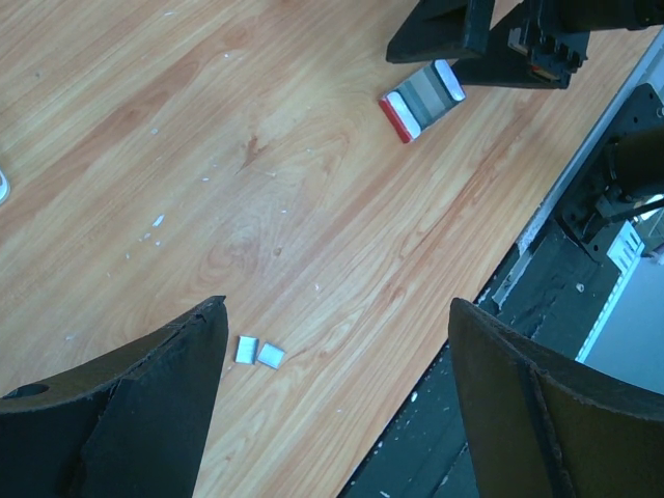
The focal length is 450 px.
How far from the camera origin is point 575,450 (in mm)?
68

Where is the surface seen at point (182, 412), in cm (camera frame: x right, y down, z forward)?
(-3.5, 3.9, 10.6)

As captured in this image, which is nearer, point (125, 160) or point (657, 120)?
point (125, 160)

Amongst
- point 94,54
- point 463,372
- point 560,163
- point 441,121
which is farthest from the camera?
point 560,163

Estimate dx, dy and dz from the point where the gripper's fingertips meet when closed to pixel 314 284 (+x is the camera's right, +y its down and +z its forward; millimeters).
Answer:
(-13, 6, 158)

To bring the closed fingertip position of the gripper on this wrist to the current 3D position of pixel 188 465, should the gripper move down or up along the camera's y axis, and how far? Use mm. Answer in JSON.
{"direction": "down", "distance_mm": 35}

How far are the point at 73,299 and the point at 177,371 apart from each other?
0.183 metres

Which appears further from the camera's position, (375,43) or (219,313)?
(375,43)

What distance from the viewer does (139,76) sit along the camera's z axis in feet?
0.884

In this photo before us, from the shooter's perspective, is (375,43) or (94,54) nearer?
(94,54)

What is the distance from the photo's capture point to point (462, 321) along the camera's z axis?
132 mm

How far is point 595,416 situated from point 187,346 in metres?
0.086

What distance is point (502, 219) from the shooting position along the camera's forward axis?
377mm

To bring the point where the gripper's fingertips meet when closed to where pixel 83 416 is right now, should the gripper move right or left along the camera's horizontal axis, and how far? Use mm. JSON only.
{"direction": "left", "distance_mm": 38}

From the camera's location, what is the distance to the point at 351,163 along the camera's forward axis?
0.323 meters

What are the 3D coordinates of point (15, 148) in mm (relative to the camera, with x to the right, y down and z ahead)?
(-170, -54, 242)

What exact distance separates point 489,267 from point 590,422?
319 millimetres

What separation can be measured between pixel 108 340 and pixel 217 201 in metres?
0.103

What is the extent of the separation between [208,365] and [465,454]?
0.286m

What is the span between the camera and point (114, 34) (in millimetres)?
265

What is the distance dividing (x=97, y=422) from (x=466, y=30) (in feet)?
0.831

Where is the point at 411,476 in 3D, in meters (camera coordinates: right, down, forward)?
(0.058, 0.168, 0.326)

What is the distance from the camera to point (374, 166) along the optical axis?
0.331 metres

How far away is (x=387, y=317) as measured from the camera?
32.8cm

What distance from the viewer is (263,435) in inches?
11.32

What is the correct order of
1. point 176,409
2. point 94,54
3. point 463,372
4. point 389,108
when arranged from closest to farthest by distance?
1. point 176,409
2. point 463,372
3. point 94,54
4. point 389,108

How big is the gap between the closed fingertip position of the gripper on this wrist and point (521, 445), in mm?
74
